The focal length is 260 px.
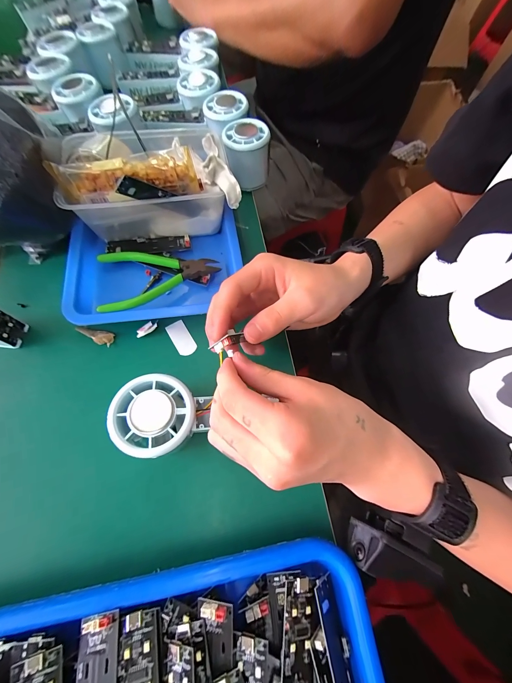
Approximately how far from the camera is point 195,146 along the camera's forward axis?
31.6 centimetres

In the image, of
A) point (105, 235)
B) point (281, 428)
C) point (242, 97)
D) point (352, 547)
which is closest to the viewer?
point (281, 428)

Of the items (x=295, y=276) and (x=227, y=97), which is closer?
(x=295, y=276)

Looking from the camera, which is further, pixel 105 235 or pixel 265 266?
pixel 105 235

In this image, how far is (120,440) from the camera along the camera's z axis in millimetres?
175

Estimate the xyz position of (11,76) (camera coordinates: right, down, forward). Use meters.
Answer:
(-0.329, -0.357, 0.351)

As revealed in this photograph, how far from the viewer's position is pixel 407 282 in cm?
30.4

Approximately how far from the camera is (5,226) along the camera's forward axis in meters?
0.224

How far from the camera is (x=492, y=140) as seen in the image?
0.205 metres

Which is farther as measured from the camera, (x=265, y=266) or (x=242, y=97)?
(x=242, y=97)

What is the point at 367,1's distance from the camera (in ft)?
0.977

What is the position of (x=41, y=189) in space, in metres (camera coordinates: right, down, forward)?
(-0.194, -0.137, 0.236)

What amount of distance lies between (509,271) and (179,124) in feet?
1.332

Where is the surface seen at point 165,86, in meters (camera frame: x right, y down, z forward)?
(-0.131, -0.371, 0.380)

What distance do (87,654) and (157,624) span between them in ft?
0.125

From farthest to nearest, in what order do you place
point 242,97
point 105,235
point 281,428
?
1. point 242,97
2. point 105,235
3. point 281,428

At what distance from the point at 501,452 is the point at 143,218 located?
16.12 inches

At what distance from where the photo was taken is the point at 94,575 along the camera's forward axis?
0.648 feet

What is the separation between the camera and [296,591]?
16.8 cm

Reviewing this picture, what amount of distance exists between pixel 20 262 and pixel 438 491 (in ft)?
1.458

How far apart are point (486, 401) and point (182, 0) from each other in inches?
28.61

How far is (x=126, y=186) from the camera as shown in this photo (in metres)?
0.228

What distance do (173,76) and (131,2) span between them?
0.659 ft
